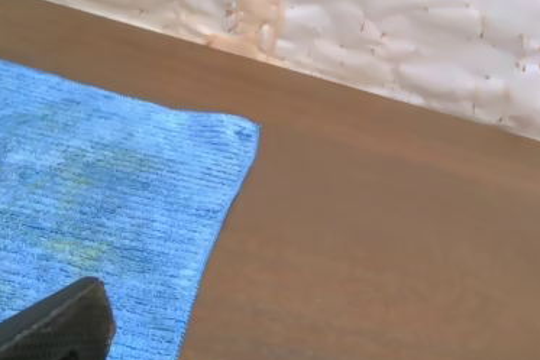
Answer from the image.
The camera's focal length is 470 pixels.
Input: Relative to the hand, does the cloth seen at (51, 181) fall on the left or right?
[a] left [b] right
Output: a
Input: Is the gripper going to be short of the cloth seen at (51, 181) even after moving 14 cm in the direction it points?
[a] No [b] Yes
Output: b
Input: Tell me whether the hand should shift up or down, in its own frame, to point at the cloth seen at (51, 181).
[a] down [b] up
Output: a
